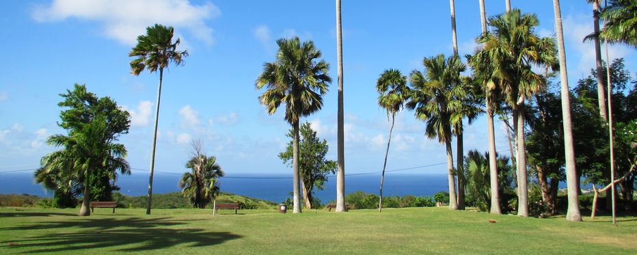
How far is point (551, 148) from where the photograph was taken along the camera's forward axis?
23.0 m

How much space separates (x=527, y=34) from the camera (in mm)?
19969

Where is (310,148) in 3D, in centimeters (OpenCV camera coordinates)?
(-70, 182, 3697)

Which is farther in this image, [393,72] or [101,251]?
[393,72]

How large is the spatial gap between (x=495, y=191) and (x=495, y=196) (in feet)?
0.93

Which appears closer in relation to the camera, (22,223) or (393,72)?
(22,223)

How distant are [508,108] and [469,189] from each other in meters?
5.01

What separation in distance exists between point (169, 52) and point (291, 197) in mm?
23199

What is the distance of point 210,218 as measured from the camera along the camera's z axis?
1936cm

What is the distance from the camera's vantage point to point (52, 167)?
21.2 meters

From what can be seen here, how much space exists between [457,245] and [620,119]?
16.9 metres

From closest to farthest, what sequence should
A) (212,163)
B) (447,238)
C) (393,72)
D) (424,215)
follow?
(447,238) < (424,215) < (393,72) < (212,163)

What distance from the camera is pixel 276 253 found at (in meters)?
10.5

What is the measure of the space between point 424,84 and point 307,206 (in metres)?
15.1

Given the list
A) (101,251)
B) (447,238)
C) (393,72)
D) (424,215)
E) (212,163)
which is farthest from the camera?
(212,163)

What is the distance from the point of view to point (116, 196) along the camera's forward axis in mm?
43000

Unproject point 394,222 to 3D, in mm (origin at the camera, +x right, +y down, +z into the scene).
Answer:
(3336, 4197, 18422)

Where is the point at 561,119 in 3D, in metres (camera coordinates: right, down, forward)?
(13.46, -0.42, 23.09)

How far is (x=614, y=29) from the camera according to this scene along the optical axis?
18.2 m

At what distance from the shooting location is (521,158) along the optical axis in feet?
64.4

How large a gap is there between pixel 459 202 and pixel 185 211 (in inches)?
635

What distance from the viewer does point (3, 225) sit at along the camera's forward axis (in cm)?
1503
